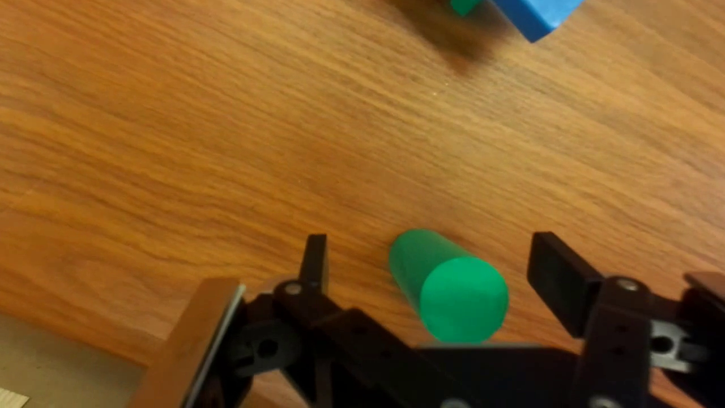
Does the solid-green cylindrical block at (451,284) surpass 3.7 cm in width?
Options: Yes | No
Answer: No
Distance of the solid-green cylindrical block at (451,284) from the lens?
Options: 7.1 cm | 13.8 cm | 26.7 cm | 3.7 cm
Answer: 13.8 cm
